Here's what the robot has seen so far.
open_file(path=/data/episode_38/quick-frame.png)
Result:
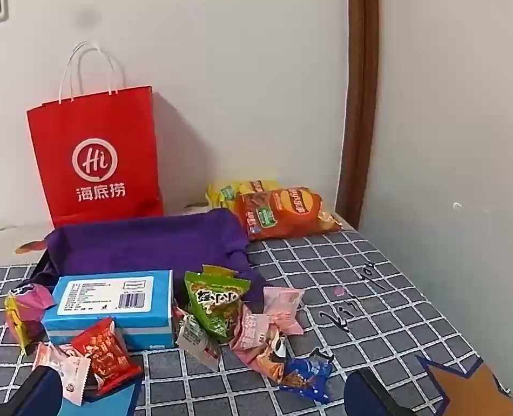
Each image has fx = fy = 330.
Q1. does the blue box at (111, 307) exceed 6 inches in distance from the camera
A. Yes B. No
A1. A. Yes

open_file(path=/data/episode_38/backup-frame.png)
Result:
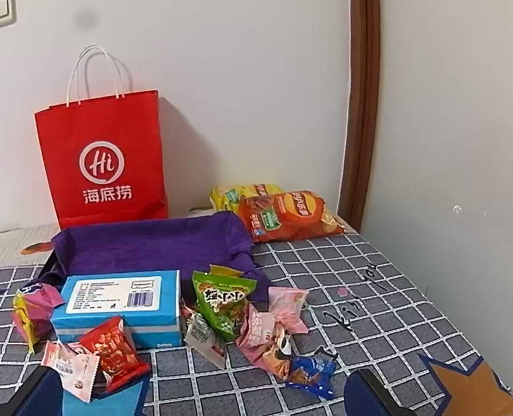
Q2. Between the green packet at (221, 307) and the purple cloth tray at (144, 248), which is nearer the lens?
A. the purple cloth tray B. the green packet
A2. B. the green packet

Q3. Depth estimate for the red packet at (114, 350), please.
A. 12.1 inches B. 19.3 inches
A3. A. 12.1 inches

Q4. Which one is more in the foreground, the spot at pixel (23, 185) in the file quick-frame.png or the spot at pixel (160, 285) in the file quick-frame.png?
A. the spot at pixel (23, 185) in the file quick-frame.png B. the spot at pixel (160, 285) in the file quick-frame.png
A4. B. the spot at pixel (160, 285) in the file quick-frame.png

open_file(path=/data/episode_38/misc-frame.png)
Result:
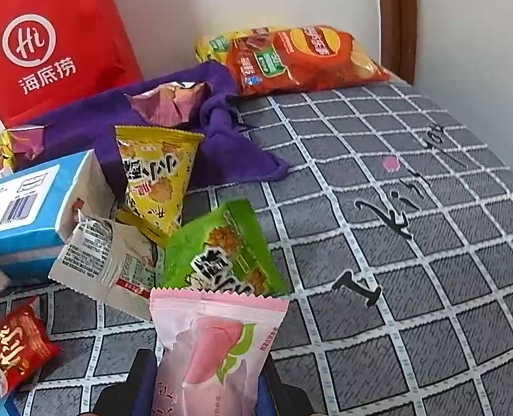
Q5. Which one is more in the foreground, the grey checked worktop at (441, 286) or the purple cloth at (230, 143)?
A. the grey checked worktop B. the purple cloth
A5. A. the grey checked worktop

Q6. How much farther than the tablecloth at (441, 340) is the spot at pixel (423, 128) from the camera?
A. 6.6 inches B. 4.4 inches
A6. A. 6.6 inches

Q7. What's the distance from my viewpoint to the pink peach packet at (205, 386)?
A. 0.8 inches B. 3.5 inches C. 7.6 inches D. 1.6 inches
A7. B. 3.5 inches

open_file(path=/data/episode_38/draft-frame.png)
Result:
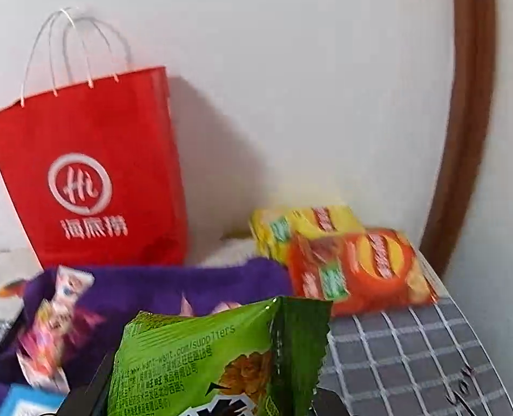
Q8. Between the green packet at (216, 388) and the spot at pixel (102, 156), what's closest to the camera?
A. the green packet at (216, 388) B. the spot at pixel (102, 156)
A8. A. the green packet at (216, 388)

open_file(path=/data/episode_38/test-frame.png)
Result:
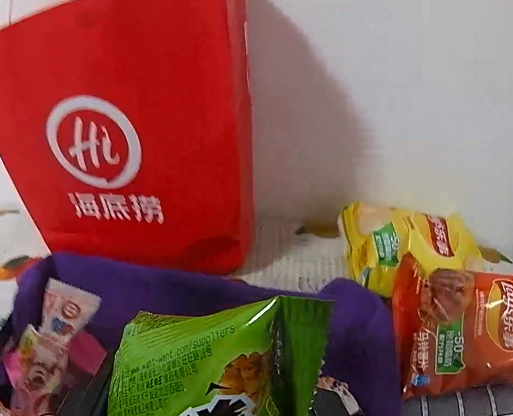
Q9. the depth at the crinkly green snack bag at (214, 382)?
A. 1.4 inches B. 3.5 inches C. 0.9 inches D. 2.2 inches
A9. D. 2.2 inches

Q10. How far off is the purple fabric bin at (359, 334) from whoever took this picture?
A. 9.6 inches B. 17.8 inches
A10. A. 9.6 inches

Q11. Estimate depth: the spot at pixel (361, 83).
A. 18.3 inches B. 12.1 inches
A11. B. 12.1 inches

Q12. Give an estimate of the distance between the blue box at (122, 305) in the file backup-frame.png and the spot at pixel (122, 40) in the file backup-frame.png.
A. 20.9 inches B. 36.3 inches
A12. A. 20.9 inches

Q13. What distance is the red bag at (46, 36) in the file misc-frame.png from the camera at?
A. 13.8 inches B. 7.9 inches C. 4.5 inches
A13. A. 13.8 inches

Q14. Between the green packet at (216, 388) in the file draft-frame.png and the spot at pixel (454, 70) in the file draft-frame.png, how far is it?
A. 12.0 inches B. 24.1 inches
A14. B. 24.1 inches

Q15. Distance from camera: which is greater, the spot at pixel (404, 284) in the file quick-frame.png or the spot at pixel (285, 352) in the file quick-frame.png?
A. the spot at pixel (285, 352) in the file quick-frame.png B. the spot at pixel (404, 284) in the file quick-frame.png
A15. B. the spot at pixel (404, 284) in the file quick-frame.png

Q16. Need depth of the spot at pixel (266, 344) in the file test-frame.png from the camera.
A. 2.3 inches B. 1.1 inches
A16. A. 2.3 inches

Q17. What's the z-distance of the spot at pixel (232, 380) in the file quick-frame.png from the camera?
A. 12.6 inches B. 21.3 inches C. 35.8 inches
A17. A. 12.6 inches

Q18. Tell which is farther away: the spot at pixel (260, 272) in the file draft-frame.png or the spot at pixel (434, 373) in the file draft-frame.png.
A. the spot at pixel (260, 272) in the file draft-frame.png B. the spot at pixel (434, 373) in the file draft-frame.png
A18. A. the spot at pixel (260, 272) in the file draft-frame.png

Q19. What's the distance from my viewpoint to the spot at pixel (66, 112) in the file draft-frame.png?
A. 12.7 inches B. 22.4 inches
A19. A. 12.7 inches

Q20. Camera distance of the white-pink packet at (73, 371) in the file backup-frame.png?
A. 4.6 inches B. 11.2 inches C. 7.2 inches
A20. B. 11.2 inches

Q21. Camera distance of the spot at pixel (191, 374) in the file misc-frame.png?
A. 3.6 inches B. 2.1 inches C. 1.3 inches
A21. A. 3.6 inches

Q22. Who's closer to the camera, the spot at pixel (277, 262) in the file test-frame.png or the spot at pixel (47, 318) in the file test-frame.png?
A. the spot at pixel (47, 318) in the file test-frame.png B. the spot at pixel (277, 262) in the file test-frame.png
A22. A. the spot at pixel (47, 318) in the file test-frame.png

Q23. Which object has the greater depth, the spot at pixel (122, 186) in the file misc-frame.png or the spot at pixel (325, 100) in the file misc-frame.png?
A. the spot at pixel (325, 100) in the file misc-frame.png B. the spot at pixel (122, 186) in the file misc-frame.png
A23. A. the spot at pixel (325, 100) in the file misc-frame.png

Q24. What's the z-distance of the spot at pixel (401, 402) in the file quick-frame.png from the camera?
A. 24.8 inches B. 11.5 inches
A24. B. 11.5 inches

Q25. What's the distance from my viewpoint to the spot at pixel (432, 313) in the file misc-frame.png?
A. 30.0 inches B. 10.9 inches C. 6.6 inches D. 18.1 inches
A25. C. 6.6 inches

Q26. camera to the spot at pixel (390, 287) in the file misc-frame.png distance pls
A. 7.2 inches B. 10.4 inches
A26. A. 7.2 inches

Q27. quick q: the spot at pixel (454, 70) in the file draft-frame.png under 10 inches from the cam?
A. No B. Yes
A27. A. No

